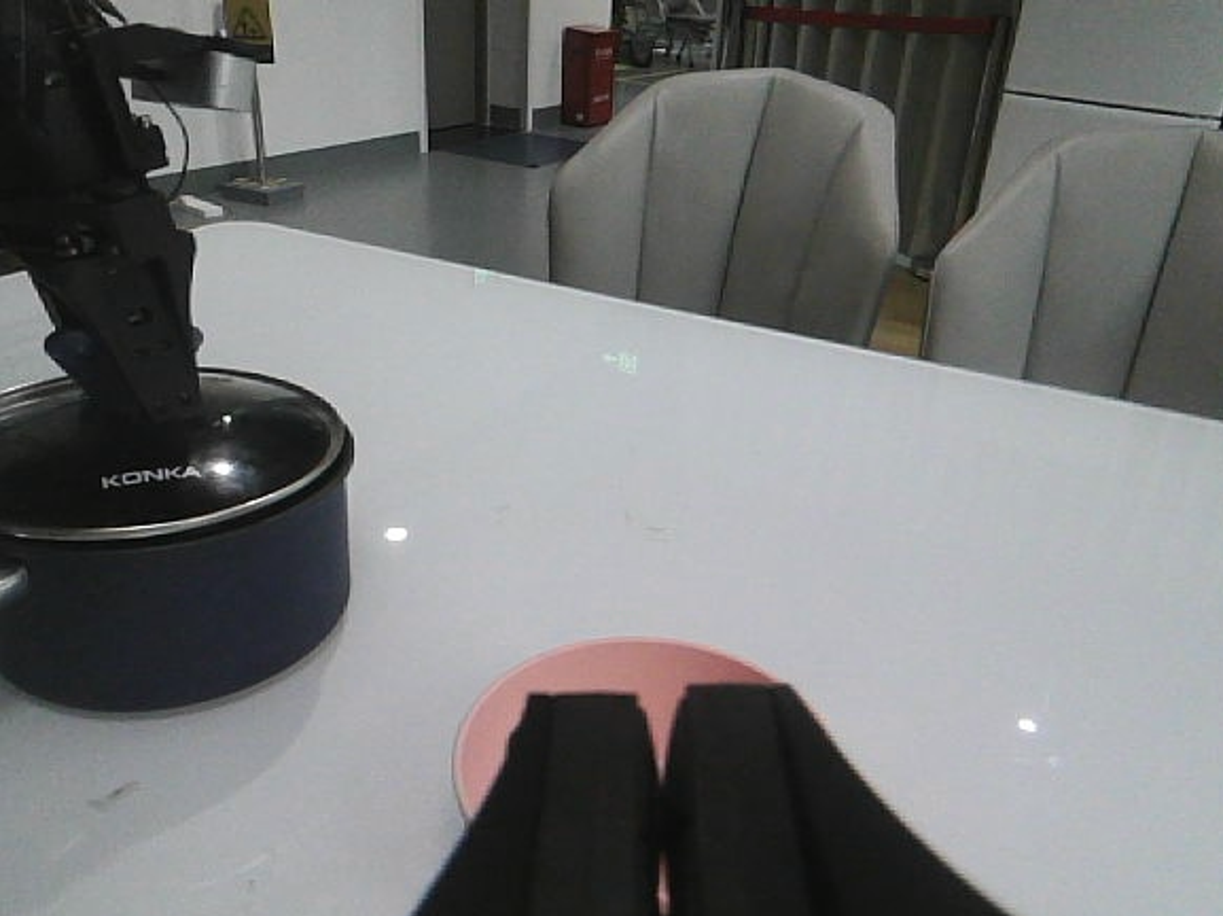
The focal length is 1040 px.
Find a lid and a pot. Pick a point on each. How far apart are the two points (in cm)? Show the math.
Lid: pixel (56, 471), depth: about 43.2 cm
Pot: pixel (155, 567), depth: about 40.6 cm
Gap in the image plane: about 6.4 cm
Depth gap = 43.2 - 40.6 = 2.6 cm
Total distance = sqrt(gap in the image plane^2 + depth gap^2) = sqrt(6.4^2 + 2.6^2) = 6.9 cm
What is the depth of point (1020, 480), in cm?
71.5
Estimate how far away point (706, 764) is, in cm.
9.8
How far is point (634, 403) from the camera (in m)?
0.790
